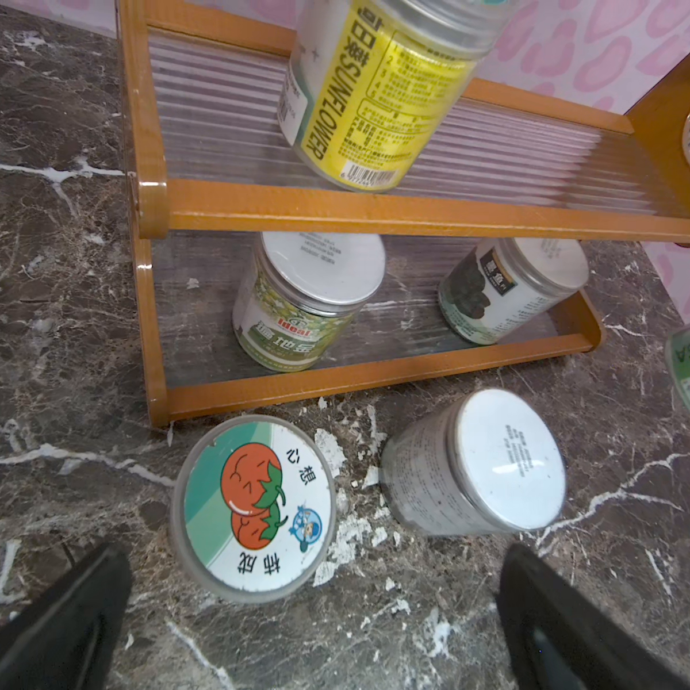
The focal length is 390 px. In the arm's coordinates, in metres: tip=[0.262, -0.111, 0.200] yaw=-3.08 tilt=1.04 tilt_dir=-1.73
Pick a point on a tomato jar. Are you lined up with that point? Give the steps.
Tomato jar: at (255, 508)
Going straight down, the gripper lands at: (236, 575)
Error right in the image ≈ 0.007 m
Error up in the image ≈ 0.028 m
Image right, in the arm's axes = (cos(yaw), sin(yaw)) = (cos(-3.08), sin(-3.08)) = (-0.998, -0.062)
Image up, in the arm's axes = (-sin(yaw), cos(yaw)) = (0.062, -0.998)
Move = error right * image right + error up * image up = 0.007 * (-0.998, -0.062) + 0.028 * (0.062, -0.998) = (-0.005, -0.028) m
Target = tip + move = (0.262, -0.111) + (-0.005, -0.028) = (0.257, -0.139) m
Length of the move = sqrt((-0.005)^2 + (-0.028)^2) = 0.028 m
Lined up (within 0.02 m)? 0.028 >= 0.02, so no
